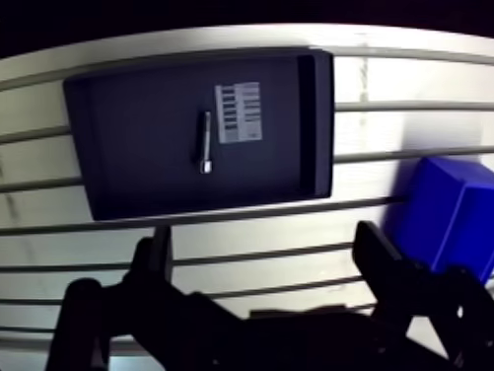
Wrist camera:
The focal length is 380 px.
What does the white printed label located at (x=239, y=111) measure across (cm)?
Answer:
3.7
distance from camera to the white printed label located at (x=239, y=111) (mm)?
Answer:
307
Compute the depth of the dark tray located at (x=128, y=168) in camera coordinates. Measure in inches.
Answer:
12.9
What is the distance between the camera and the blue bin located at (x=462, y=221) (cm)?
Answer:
36.0
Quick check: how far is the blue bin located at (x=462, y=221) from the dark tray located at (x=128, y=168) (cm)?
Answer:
37.4
